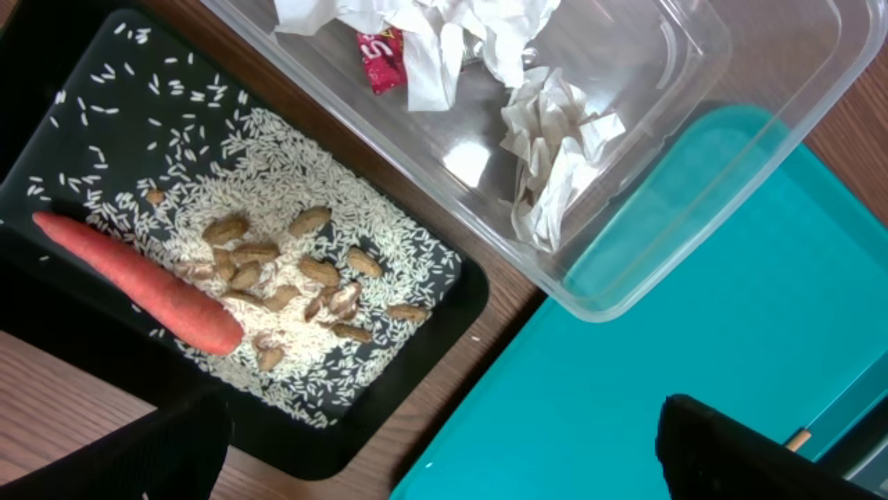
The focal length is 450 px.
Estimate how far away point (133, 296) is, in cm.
26.4
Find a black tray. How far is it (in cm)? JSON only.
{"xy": [70, 314], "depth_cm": 27.2}
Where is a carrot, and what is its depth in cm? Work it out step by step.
Position in the image: (189, 313)
Opposite edges: (126, 294), (148, 260)
Apparent size = √((148 − 126)² + (294 − 260)²) = 40 px
Physical size ≈ 2.3 cm
Distance from the camera = focal length × physical size / apparent size = 450 × 2.3 / 40 = 25.9 cm
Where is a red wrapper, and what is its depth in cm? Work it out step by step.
Position in the image: (380, 46)
Opposite edges: (379, 34), (391, 87)
Apparent size = √((391 − 379)² + (87 − 34)²) = 54 px
Physical size ≈ 2.6 cm
Distance from the camera = focal length × physical size / apparent size = 450 × 2.6 / 54 = 21.7 cm
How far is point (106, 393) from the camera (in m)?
0.302
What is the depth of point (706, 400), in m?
0.369
